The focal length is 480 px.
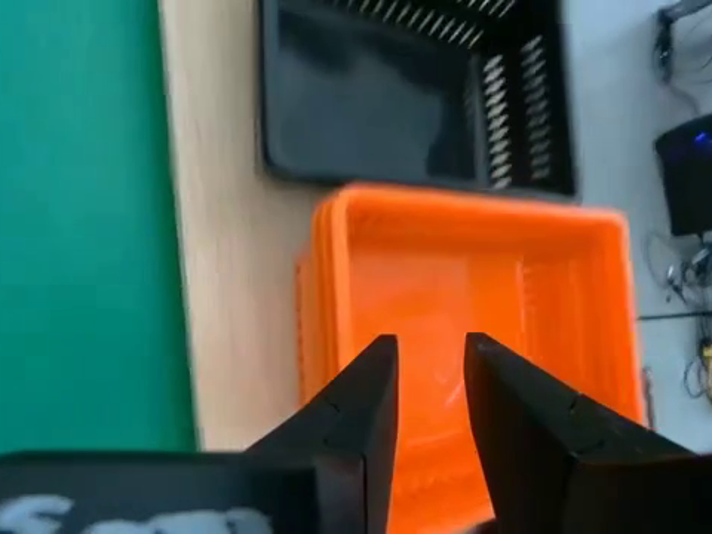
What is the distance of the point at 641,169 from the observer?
199.5 cm

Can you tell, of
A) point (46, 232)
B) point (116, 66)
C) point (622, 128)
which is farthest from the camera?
point (622, 128)

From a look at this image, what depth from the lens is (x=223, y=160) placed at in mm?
200

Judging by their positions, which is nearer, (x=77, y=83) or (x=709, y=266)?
(x=77, y=83)

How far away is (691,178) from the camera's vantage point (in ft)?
6.50

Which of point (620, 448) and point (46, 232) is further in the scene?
point (46, 232)

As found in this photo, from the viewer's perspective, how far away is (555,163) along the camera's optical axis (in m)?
0.22

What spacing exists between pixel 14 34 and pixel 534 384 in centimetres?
25.0

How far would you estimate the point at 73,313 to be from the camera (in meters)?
0.21

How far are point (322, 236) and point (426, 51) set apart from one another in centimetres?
15.9

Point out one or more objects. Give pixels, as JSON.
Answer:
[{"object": "orange-red basket", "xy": [470, 297]}]

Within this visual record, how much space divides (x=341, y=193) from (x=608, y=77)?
2241 millimetres

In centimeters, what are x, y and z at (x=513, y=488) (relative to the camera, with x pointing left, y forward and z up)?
(-2.5, 7.6, -3.6)

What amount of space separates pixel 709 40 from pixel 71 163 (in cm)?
311.5

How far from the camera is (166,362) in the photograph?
0.22 metres

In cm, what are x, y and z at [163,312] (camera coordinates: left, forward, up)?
(8.8, 22.5, -2.1)

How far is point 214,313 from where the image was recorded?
19.0 centimetres

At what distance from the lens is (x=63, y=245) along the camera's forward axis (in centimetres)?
20.9
